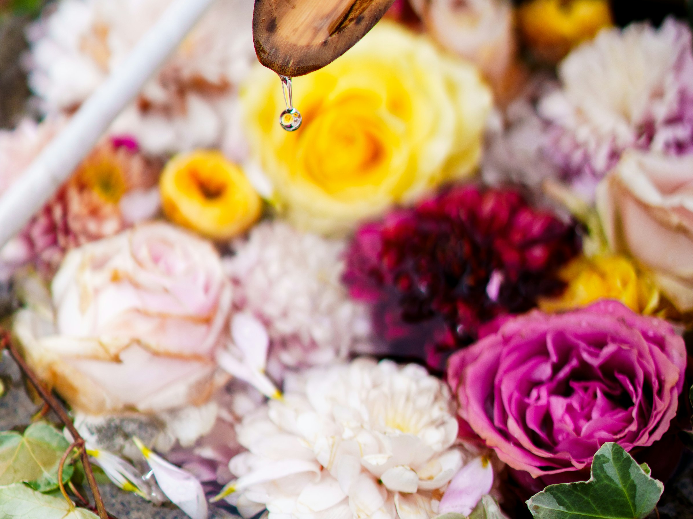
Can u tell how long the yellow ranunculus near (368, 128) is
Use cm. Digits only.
8.7
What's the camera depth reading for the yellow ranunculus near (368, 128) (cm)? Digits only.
52.9
